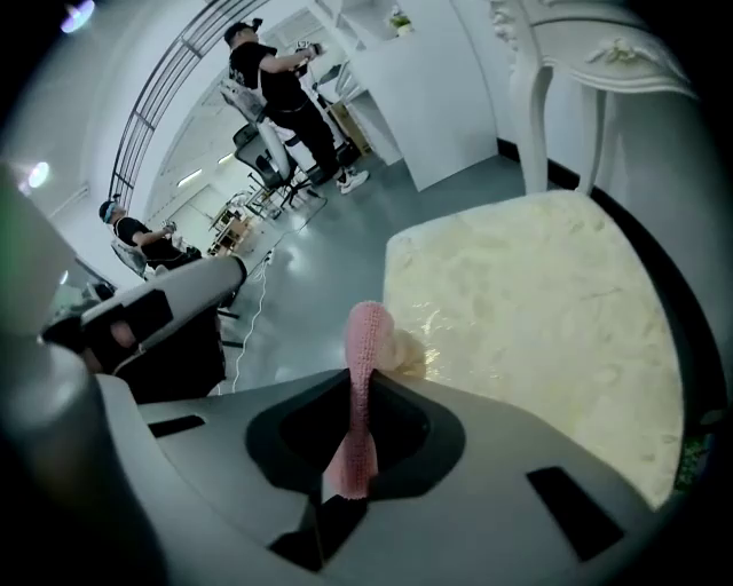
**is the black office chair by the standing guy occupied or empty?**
Empty

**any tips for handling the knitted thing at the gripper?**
Grip it gently so the knit doesn't snag or stretch.

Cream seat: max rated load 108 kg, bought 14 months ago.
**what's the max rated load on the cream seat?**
108 kg

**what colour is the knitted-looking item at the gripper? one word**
Pink

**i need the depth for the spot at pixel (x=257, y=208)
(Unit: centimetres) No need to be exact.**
300 centimeters

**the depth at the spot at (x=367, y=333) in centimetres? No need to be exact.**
10 centimeters

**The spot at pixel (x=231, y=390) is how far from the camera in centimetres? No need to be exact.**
90 centimeters

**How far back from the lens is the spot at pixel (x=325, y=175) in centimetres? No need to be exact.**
188 centimeters

